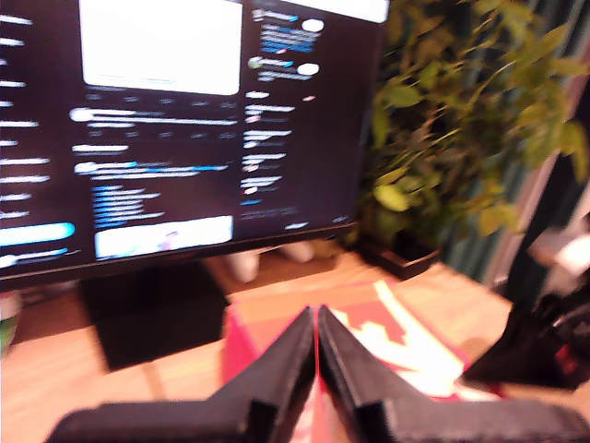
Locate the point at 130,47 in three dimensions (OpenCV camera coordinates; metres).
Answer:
(-0.160, -0.167, 0.383)

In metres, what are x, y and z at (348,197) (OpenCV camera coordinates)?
(0.063, -0.049, 0.619)

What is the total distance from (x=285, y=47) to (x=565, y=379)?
427mm

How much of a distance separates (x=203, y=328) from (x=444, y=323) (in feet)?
1.250

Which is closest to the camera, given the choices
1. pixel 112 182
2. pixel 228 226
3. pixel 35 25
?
pixel 35 25

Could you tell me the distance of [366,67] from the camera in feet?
1.800

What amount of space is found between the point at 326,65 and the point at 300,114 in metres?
0.067

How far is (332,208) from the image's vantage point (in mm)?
608

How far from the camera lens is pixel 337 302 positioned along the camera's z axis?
0.481 m

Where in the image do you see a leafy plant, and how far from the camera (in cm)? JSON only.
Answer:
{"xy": [461, 137], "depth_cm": 72.5}

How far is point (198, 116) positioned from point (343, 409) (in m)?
0.408

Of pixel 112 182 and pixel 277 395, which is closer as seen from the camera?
pixel 277 395

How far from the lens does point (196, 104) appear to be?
438 mm

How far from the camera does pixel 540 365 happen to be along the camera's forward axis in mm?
365

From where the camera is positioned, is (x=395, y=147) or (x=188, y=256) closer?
(x=188, y=256)

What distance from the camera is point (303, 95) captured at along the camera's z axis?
509 millimetres

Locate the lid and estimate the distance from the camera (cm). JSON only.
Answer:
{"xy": [405, 341], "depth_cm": 44.5}

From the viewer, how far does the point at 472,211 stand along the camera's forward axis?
0.760 m

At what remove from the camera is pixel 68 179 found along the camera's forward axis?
1.297 feet
